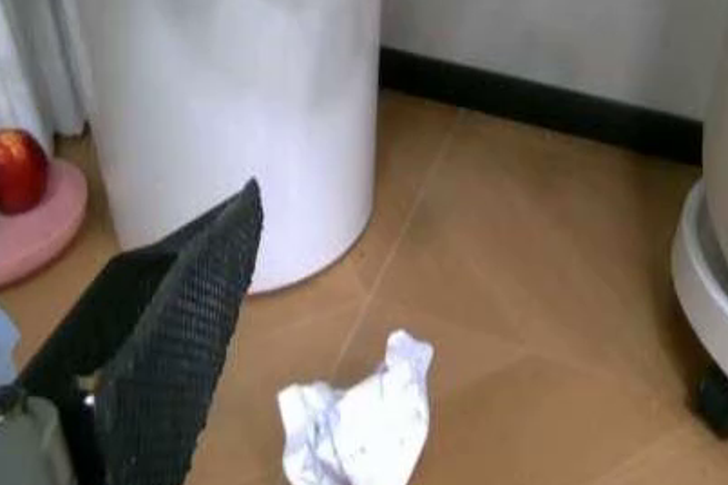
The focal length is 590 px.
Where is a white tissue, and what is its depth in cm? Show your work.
Location: (357, 437)
Endpoints: (283, 421), (426, 428)
Apparent size = √((426 − 283)² + (428 − 421)²) = 143 px
Actual size ≈ 12.4 cm
Depth = focal length × actual size / apparent size = 590 × 12.4 / 143 = 51.2 cm
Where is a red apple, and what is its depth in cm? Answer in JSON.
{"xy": [15, 165], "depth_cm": 73.0}
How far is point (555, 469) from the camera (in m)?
0.565
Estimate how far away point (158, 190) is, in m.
0.639
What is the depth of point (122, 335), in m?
0.073
